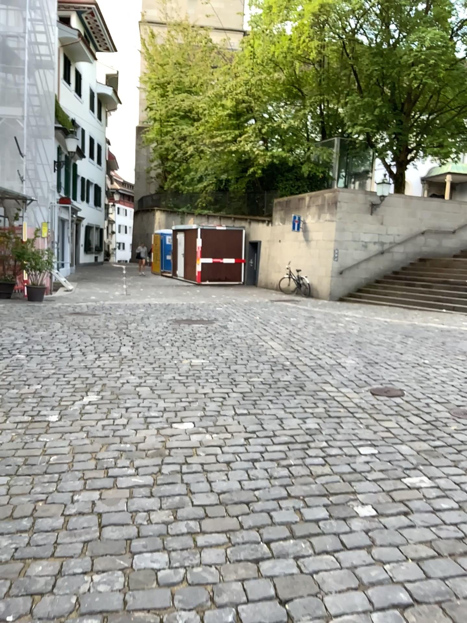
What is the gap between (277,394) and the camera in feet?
15.4

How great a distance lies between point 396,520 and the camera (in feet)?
8.28

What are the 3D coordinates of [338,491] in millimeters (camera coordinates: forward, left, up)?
(2814, -559, -981)

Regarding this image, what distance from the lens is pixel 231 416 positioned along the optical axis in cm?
407

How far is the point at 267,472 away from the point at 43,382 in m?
2.66

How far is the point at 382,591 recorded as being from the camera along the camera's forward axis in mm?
2018

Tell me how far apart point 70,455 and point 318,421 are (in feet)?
5.98

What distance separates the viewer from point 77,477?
2947 mm

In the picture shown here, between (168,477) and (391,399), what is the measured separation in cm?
241

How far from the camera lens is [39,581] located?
2.05 m

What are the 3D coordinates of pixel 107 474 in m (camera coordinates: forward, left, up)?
(2.98, 0.73, -0.94)

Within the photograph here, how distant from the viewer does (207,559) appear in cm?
220

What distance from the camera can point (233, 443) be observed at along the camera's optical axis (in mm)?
3512

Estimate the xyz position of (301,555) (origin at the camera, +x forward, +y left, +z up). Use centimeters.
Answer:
(224, -29, -105)

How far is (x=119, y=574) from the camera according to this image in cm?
211

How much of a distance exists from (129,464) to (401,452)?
1.73 metres
